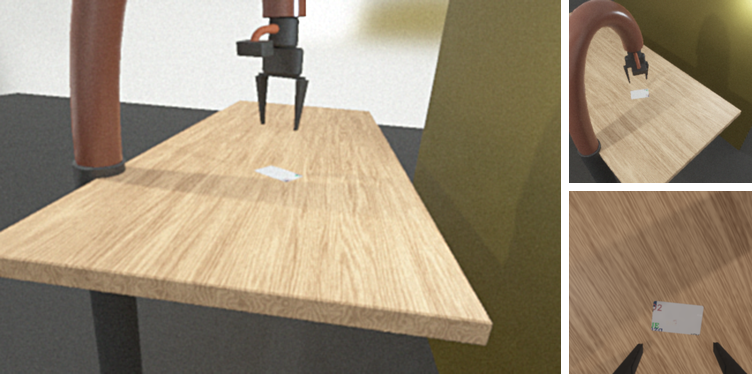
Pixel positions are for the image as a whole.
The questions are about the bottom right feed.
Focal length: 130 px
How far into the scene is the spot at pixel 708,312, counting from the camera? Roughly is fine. Somewhere near 221 millimetres.
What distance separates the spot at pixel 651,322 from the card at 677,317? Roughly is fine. About 46 millimetres.
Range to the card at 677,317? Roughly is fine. Close to 229 millimetres.
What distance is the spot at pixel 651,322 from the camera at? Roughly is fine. About 236 millimetres.
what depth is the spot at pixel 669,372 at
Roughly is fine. 244 millimetres or so.
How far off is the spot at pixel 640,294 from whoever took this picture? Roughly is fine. About 233 millimetres.
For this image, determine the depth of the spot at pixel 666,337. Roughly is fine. 236 millimetres, roughly.
